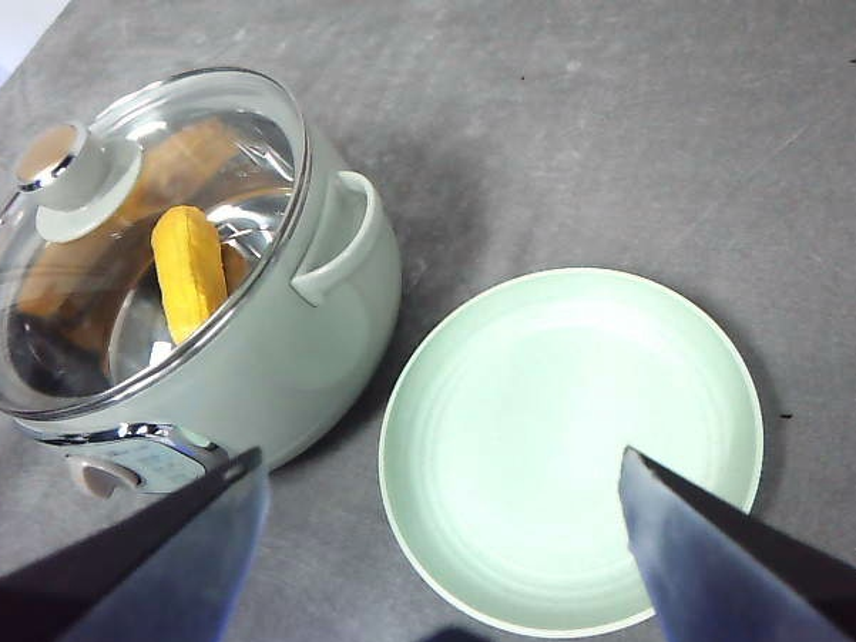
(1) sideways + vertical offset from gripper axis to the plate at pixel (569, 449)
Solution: The gripper should go 7 centimetres to the right and 11 centimetres down.
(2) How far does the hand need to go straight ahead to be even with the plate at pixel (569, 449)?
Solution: Around 19 centimetres to go.
